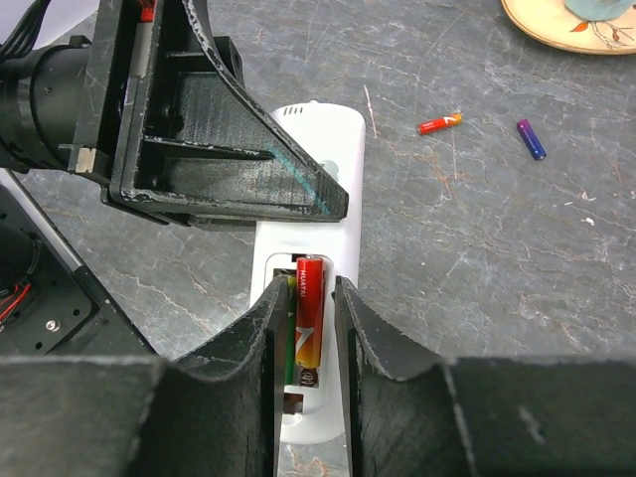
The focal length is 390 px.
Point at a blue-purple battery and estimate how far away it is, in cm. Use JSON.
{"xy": [524, 128], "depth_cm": 37.5}
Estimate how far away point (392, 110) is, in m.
0.40
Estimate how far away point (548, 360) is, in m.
0.04
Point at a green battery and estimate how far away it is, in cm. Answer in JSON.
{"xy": [292, 283], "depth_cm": 15.2}
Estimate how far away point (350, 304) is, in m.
0.11
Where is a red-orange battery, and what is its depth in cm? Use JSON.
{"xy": [310, 298], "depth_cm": 14.9}
